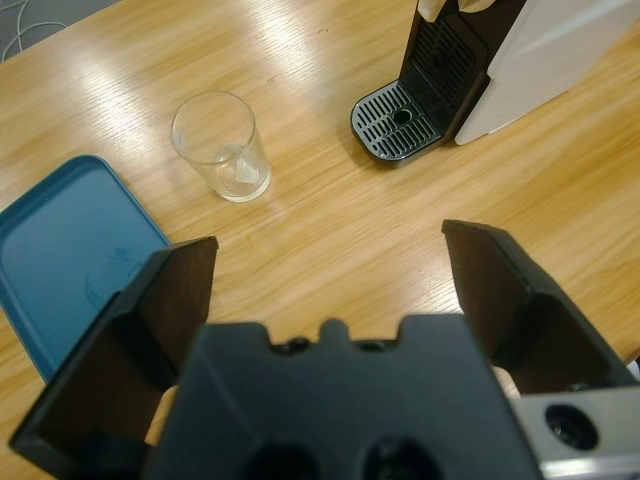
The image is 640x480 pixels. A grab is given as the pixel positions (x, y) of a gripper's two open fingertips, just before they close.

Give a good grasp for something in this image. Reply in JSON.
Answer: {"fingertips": [[176, 163], [262, 117]]}

